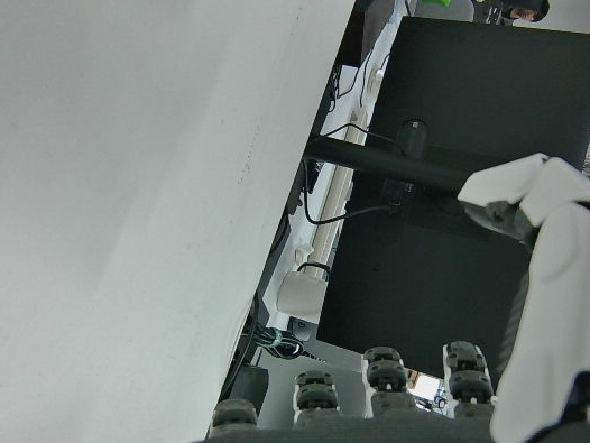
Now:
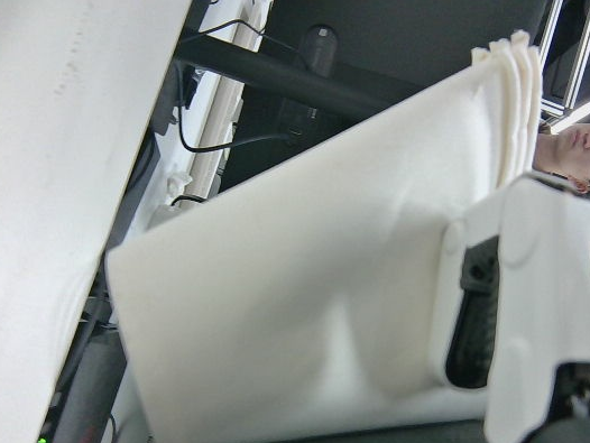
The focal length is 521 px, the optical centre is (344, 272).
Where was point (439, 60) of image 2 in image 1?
[513, 136]
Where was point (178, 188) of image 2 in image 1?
[303, 257]
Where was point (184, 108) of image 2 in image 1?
[308, 192]
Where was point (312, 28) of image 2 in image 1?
[406, 122]
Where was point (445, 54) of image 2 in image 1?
[519, 131]
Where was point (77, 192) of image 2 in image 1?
[245, 247]
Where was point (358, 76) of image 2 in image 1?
[445, 156]
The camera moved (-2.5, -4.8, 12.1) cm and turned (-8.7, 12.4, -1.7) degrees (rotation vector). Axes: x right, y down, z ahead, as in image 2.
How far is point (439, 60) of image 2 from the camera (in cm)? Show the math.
Same point in image 1: (513, 136)
Lens distortion: small
Corrected for the turn = (513, 136) rotated by (8.7, -12.4, 1.7) degrees = (405, 59)
Parallax in x = 405 − 439 = -34 px
Pixels from centre = 405 − 344 = 61 px
Depth = (focal length × move right − pixels from centre × move ahead) / parallax = (521 × (-2.5) − 61 × 12.1) / (-34) = (-1302.5 − 738.1) / (-34) = -2040.6 / (-34) = 60.0 cm
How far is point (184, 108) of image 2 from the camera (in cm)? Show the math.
Same point in image 1: (308, 192)
Lens distortion: small
Corrected for the turn = (308, 192) rotated by (8.7, -12.4, 1.7) degrees = (191, 100)
Parallax in y = 100 − 108 = -8 px, too small to triangulate
Depth ≈ 72.4 cm
